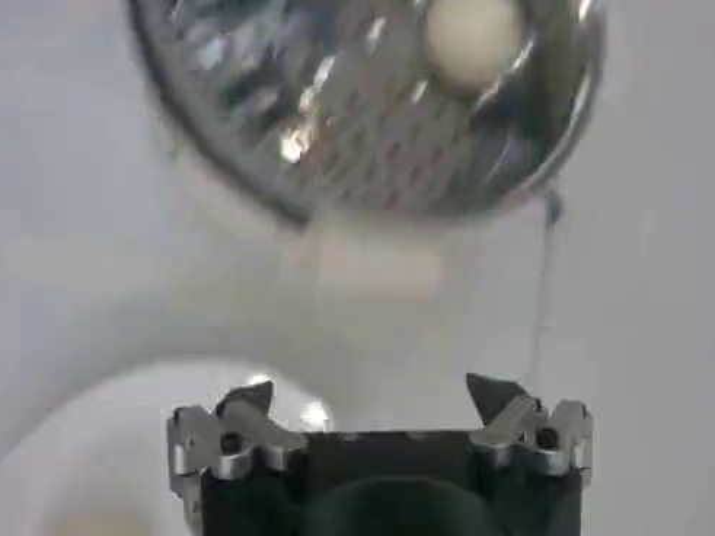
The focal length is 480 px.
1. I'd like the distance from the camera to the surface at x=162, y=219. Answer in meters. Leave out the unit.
0.401
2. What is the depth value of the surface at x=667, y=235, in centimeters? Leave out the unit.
65.5
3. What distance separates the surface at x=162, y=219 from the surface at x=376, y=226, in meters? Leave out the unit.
0.230
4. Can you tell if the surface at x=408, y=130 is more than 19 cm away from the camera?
yes
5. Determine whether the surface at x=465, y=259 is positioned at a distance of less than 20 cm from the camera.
no
